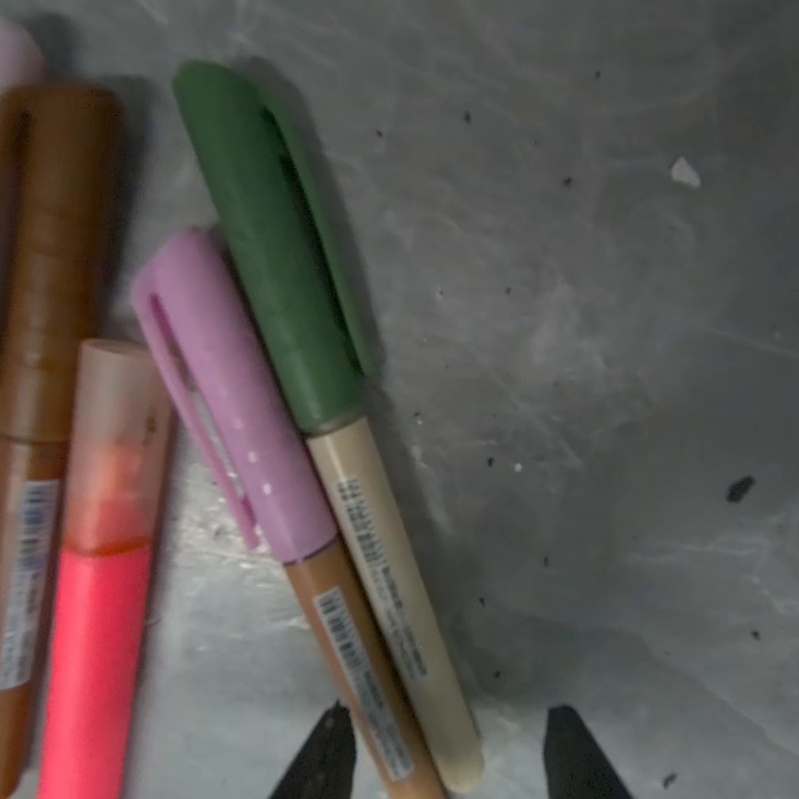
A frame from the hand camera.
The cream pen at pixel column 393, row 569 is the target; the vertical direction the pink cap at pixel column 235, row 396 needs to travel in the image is down.
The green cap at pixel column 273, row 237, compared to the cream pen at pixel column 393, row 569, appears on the left side in the image.
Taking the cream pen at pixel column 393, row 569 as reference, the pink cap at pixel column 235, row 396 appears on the left side in the photo.
